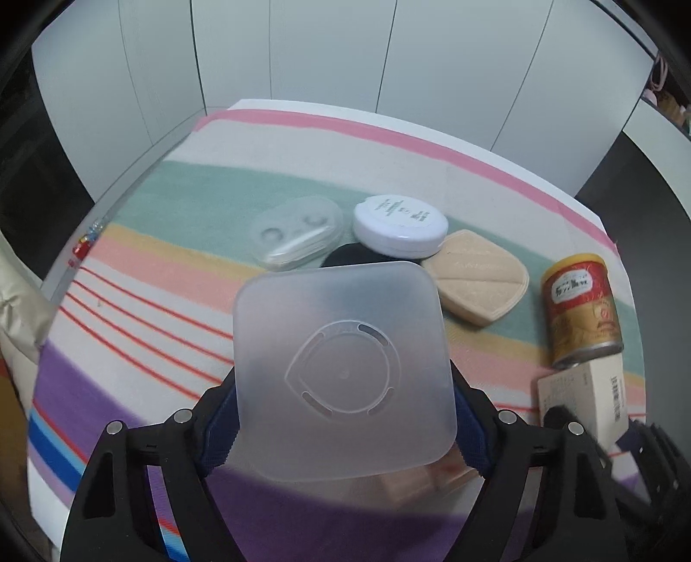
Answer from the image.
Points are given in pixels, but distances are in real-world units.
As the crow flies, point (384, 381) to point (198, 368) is 4 inches.
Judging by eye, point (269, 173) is 7 inches from the camera.
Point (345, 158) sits 8 inches from the camera.
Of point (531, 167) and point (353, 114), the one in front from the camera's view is point (353, 114).
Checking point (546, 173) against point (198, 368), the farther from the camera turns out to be point (546, 173).
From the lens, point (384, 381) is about 4 inches away.
